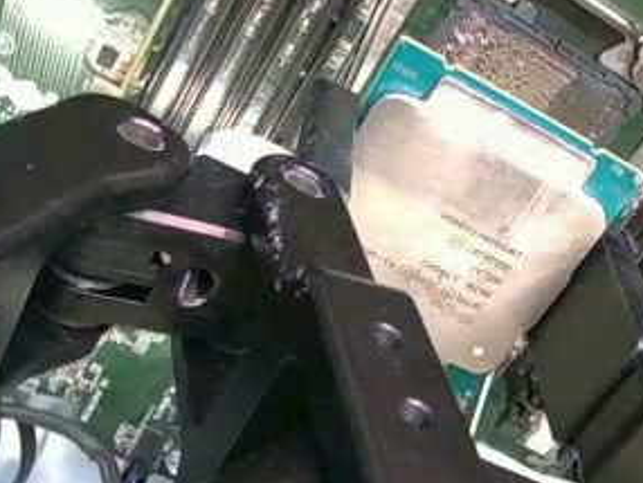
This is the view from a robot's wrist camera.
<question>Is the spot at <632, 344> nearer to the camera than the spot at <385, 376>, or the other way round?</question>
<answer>spot at <385, 376></answer>
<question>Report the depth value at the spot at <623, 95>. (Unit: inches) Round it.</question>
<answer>8</answer>
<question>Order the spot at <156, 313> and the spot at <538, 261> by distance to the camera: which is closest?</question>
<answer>spot at <156, 313></answer>
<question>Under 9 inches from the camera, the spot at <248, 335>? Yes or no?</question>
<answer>yes</answer>
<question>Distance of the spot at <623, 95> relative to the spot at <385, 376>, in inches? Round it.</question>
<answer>6</answer>
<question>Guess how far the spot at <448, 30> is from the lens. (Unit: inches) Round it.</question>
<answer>8</answer>
